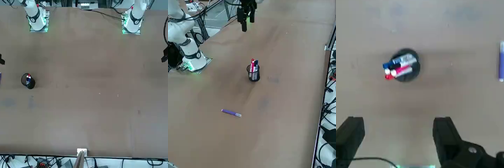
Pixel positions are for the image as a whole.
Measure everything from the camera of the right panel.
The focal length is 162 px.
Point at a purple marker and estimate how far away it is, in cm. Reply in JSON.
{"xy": [502, 61], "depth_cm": 53.3}
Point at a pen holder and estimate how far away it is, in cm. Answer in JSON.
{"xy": [405, 67], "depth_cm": 47.9}
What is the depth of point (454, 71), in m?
0.554
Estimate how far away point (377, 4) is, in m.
0.510
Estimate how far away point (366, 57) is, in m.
0.557
